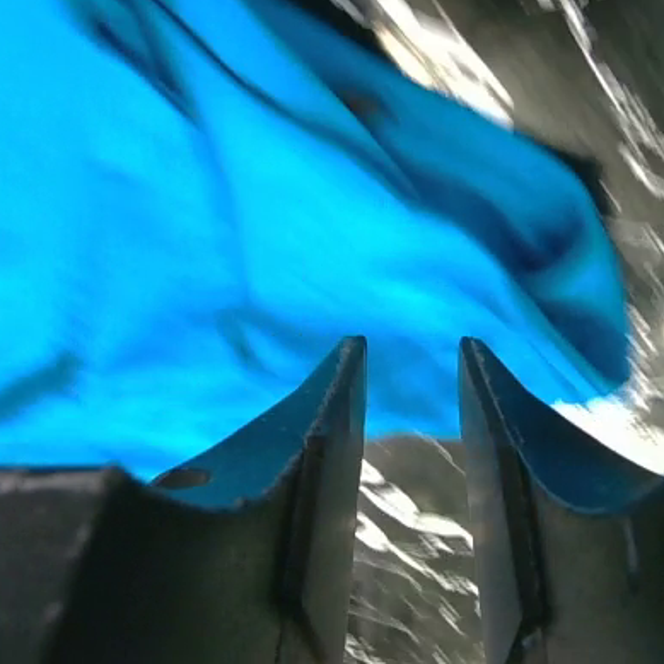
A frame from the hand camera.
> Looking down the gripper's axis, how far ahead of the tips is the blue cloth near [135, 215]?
It's 8.4cm.
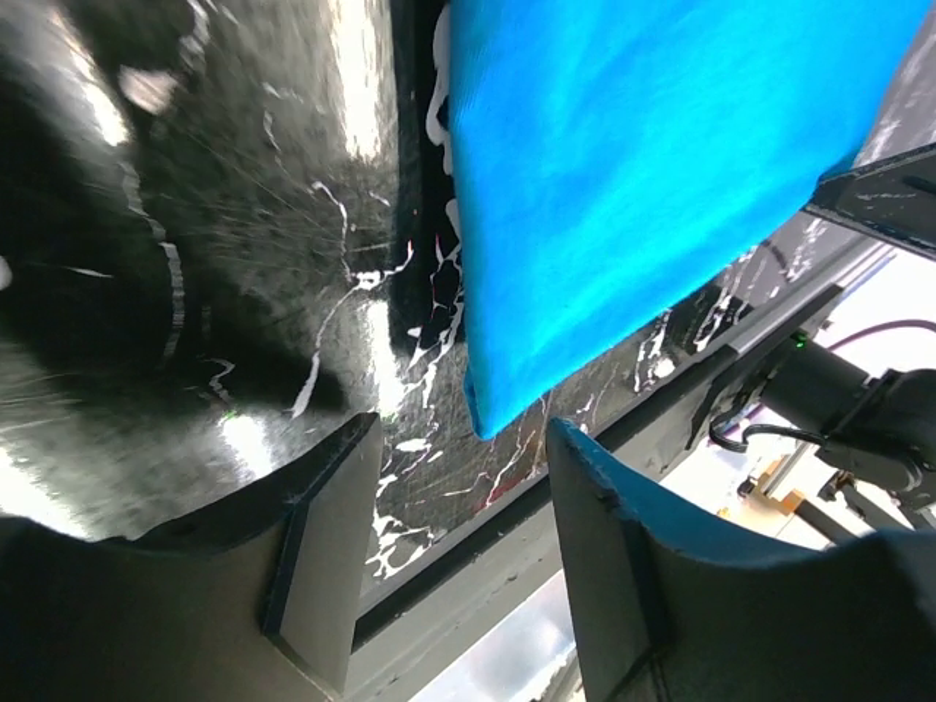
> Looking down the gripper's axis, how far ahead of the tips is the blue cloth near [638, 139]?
It's 5.2cm.
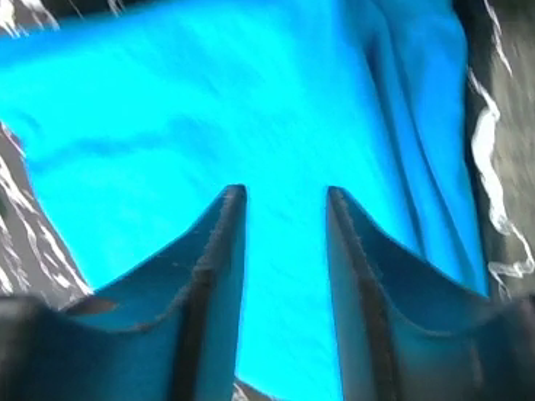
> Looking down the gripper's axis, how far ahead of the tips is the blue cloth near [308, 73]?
It's 4.5cm.
